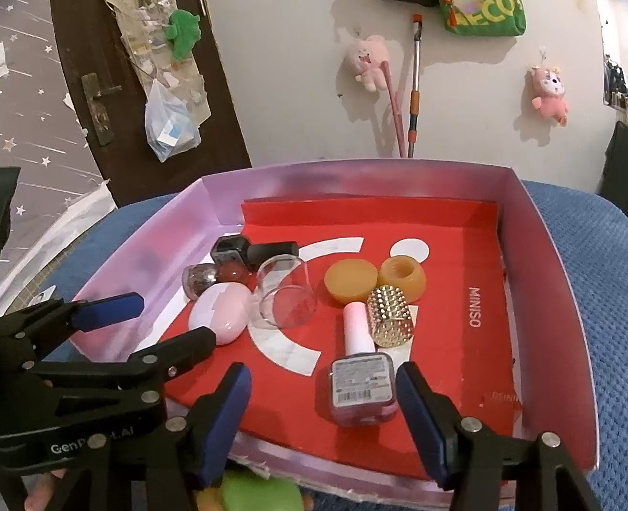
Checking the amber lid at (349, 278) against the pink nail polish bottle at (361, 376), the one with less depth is the pink nail polish bottle.
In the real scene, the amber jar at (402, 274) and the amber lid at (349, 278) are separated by 0.038 meters, point to point.
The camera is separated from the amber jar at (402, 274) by 0.201 meters.
